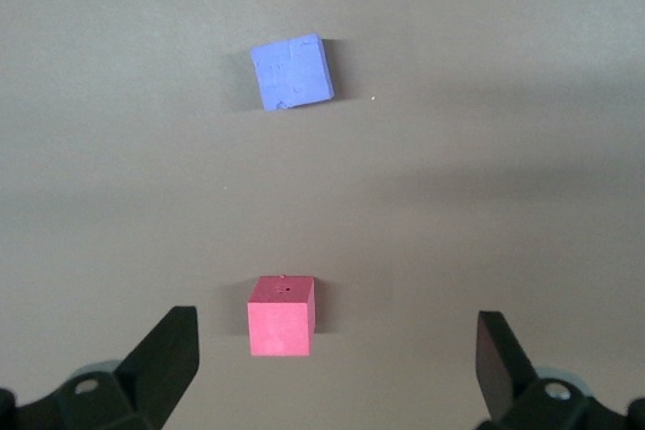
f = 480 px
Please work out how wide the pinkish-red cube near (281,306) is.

About 6.6 centimetres.

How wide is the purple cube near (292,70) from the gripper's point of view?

About 6.3 centimetres.

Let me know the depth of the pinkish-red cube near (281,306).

About 46.9 centimetres.

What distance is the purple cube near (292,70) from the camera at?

About 42.7 centimetres.

